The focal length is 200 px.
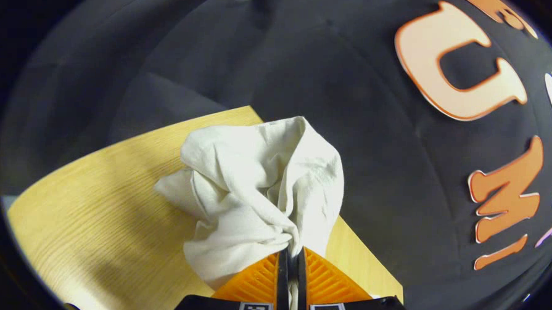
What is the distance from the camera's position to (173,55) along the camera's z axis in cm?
41.3

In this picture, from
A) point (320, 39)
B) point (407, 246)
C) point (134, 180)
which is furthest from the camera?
point (407, 246)

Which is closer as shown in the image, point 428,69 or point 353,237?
point 428,69

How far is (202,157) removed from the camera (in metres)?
0.147

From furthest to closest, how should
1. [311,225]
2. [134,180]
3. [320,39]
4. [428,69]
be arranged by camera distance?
[320,39], [428,69], [134,180], [311,225]

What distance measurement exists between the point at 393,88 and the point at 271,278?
1.380ft

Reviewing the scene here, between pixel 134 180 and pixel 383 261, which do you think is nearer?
pixel 134 180

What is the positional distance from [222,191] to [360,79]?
1.238 ft

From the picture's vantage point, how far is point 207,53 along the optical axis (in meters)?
0.447

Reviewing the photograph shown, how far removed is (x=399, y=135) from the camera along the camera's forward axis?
1.210ft

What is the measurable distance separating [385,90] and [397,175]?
0.759ft

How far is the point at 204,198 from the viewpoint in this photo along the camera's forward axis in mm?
149

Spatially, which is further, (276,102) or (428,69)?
(276,102)

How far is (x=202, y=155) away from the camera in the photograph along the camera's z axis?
5.80 inches

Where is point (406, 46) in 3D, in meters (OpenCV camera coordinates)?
(0.248, -0.251, 0.270)

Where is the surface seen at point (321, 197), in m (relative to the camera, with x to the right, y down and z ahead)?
(0.037, 0.040, 0.155)

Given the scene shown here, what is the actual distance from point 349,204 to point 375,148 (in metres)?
0.207

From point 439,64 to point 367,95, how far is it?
0.612 ft

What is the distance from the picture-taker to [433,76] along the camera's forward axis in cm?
26.9

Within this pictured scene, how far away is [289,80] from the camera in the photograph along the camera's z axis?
45.0 cm

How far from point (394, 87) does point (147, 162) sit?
46.4cm

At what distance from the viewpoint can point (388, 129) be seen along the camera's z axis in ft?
1.243

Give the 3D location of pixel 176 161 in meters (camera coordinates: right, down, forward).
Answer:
(-0.147, 0.009, 0.266)
